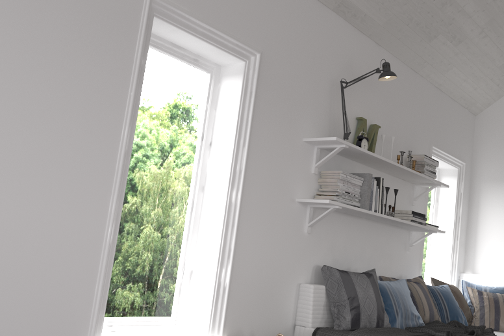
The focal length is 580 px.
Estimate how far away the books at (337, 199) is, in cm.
403.7
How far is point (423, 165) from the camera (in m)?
5.016
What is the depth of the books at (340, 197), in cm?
405.9
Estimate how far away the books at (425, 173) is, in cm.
502.0
